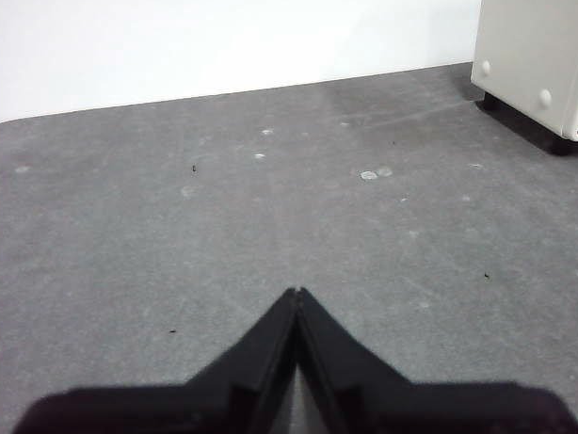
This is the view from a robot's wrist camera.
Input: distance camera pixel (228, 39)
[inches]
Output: 26 in.
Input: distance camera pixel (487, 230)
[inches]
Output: 14 in.
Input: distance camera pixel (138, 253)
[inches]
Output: 14 in.
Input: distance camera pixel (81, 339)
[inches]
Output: 11 in.
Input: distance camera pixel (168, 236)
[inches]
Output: 15 in.
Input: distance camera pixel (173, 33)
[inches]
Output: 25 in.
